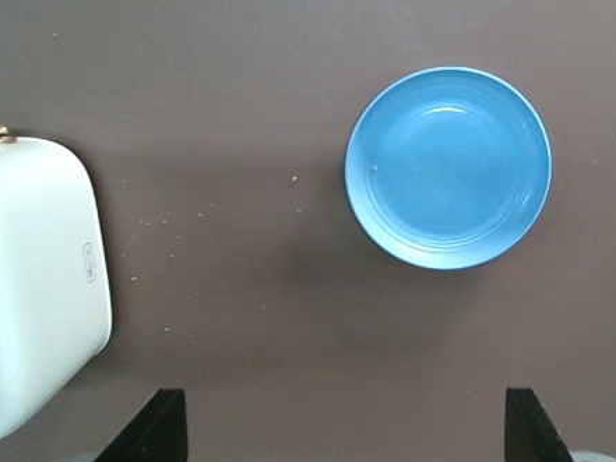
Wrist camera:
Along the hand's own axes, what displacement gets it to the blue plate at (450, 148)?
Right by 0.077 m, up by 0.076 m and forward by 0.374 m
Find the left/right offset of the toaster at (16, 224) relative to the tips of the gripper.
Left by 0.267 m
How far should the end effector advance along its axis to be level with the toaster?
0.244 m
